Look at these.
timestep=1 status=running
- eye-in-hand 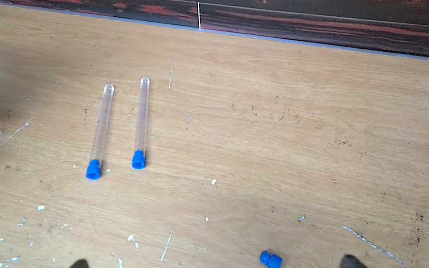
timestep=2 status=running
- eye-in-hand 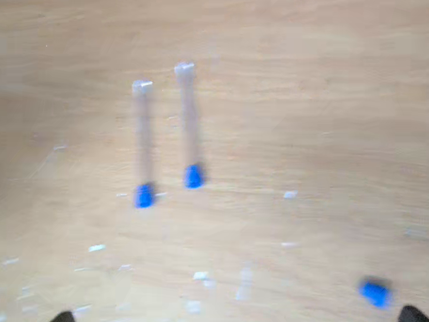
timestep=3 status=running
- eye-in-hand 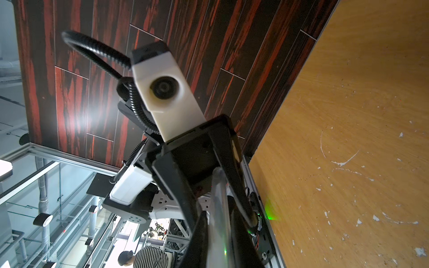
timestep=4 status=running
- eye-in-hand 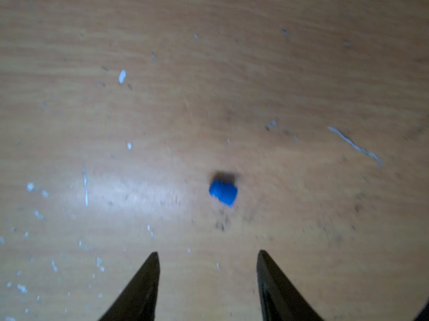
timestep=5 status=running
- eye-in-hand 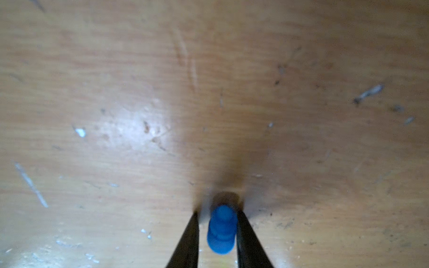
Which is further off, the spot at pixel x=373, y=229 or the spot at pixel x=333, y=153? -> spot at pixel x=373, y=229
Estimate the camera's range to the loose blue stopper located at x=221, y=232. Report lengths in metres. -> 0.076
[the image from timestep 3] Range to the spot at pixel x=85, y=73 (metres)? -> 0.603
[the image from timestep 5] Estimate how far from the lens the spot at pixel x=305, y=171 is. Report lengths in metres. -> 0.070
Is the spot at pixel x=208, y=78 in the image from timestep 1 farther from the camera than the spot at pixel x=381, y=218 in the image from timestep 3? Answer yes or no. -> yes
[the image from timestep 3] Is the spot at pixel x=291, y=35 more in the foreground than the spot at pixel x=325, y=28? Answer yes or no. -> no
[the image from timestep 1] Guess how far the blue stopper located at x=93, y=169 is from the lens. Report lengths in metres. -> 0.328
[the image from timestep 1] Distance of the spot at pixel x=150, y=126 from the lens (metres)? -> 0.386
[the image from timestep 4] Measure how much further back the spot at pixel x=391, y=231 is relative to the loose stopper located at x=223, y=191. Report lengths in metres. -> 0.050
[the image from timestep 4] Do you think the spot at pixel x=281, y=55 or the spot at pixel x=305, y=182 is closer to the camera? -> spot at pixel x=281, y=55
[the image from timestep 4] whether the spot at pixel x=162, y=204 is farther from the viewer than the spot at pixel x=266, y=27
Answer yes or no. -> yes
